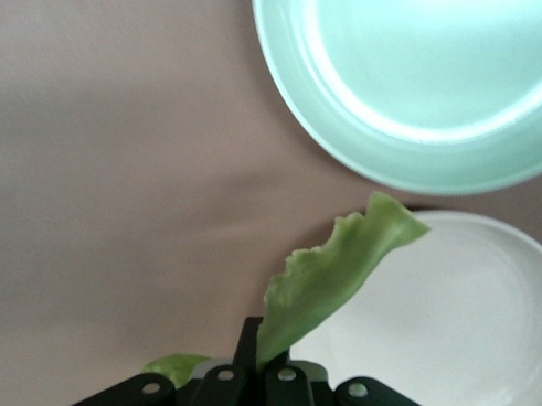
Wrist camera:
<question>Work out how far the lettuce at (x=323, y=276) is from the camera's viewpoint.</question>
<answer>Approximately 5.2 in.</answer>
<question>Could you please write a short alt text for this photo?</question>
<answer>A black gripper holds a lettuce leaf near two round dishes on a plain brownish-grey surface.</answer>
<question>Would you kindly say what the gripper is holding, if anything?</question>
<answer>A piece of leafy lettuce</answer>
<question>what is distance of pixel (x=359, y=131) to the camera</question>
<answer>8.6 in, roughly.</answer>
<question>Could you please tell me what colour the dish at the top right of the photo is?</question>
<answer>The dish at the top right is a pale mint green.</answer>
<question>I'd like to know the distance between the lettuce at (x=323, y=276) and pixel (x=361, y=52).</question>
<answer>Looks like 5.1 in.</answer>
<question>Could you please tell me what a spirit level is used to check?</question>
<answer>Whether a surface is level or plumb</answer>
